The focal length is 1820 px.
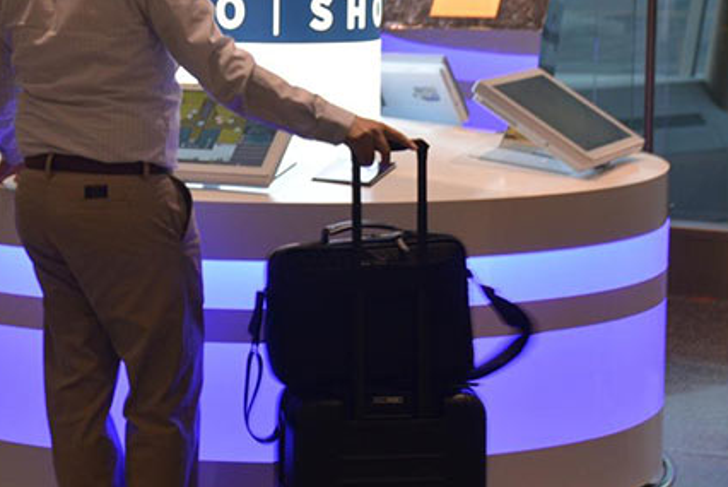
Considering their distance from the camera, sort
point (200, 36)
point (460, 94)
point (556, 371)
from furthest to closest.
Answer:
point (460, 94) → point (556, 371) → point (200, 36)

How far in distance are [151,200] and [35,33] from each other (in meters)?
0.37

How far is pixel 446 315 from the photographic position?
10.6 feet

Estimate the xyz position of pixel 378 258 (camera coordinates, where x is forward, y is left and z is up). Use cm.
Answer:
(319, -2, -3)

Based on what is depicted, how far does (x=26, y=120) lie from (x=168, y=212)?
312 mm

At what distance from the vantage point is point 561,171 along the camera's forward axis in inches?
153

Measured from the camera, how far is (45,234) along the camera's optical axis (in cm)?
320

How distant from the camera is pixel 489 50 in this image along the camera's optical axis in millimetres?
5686

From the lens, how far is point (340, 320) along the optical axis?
3.19 meters

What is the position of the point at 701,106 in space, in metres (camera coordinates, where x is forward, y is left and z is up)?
(6.93, -1.26, 0.51)

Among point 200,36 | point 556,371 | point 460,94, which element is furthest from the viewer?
point 460,94

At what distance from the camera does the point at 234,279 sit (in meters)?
3.53

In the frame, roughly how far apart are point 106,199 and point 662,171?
1337 mm

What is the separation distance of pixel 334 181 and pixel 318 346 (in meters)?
0.59

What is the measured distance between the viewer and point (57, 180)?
317cm

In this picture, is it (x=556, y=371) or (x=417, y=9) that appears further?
(x=417, y=9)

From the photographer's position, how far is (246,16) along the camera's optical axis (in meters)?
4.23

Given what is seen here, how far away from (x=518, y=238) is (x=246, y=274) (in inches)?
21.1

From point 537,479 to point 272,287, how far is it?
2.64 feet

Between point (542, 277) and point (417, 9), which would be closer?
point (542, 277)

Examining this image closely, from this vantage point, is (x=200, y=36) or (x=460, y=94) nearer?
(x=200, y=36)

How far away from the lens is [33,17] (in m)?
3.20

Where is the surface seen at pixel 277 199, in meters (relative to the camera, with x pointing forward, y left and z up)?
(3.54, 0.17, 0.09)
